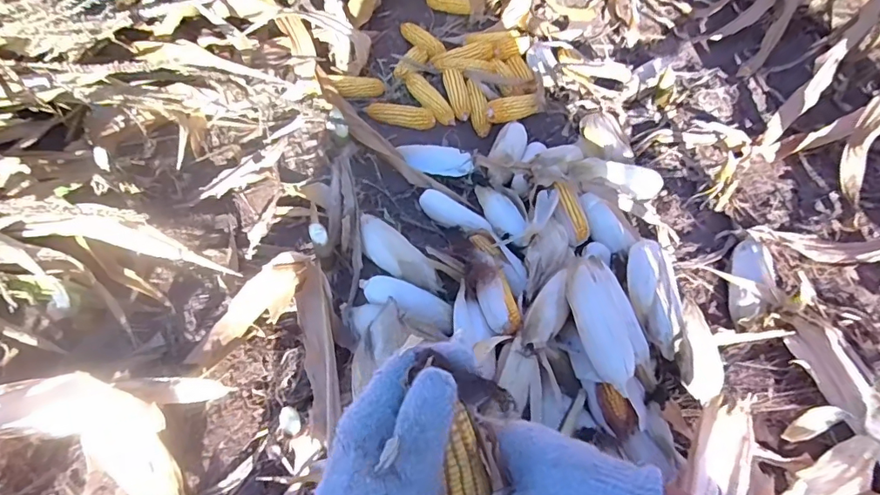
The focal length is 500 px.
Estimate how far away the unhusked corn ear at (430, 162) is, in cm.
114.3
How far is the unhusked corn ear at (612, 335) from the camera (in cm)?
80.2
